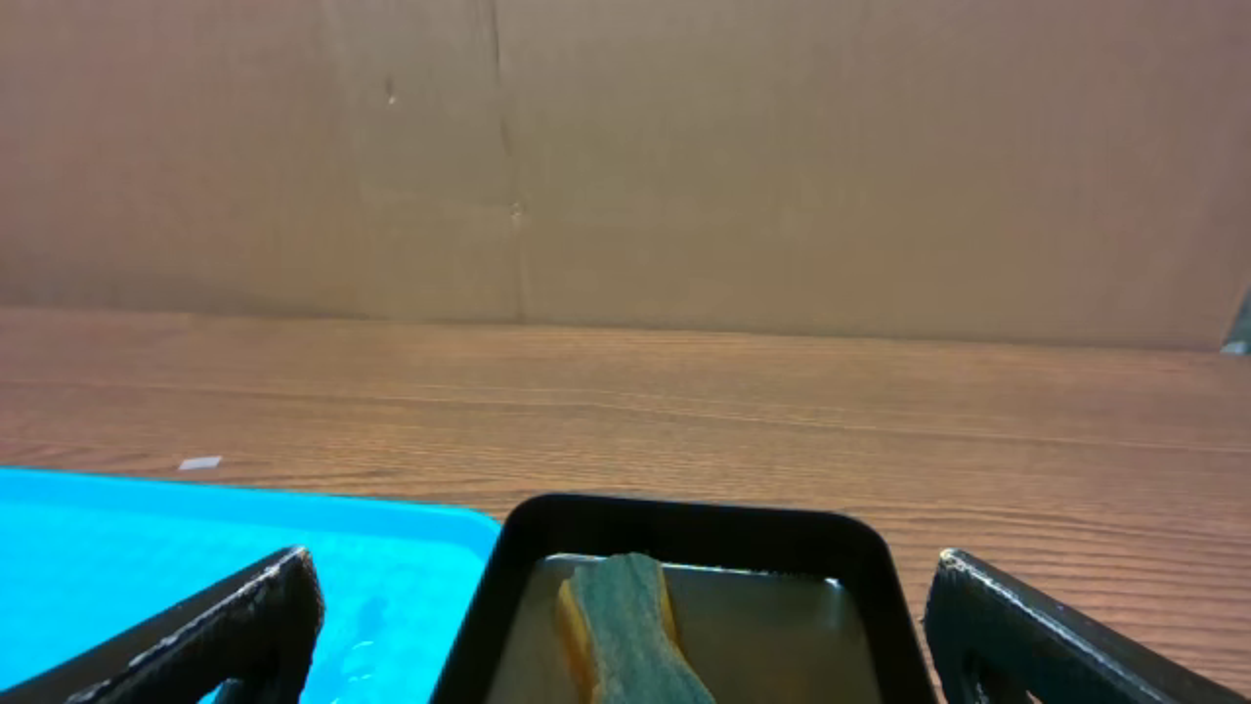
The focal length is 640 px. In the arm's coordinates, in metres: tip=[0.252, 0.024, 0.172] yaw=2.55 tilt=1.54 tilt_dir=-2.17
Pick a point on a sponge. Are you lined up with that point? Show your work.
Sponge: at (626, 626)
Spot straight below the gripper: below the picture
Offset right in the picture ≈ 0.002 m
Offset up in the picture ≈ 0.121 m
Picture right, in the arm's axes = (cos(yaw), sin(yaw)) = (cos(2.55), sin(2.55)) = (-0.830, 0.558)
Picture up, in the arm's axes = (-sin(yaw), cos(yaw)) = (-0.558, -0.830)
Move = offset right × picture right + offset up × picture up = 0.002 × (-0.830, 0.558) + 0.121 × (-0.558, -0.830) = (-0.069, -0.099) m
Goal = tip + move = (0.252, 0.024) + (-0.069, -0.099) = (0.183, -0.075) m
Length of the move = √((-0.069)² + (-0.099)²) = 0.121 m
Lined up (within 0.02 m)? 0.121 ≥ 0.02, so no
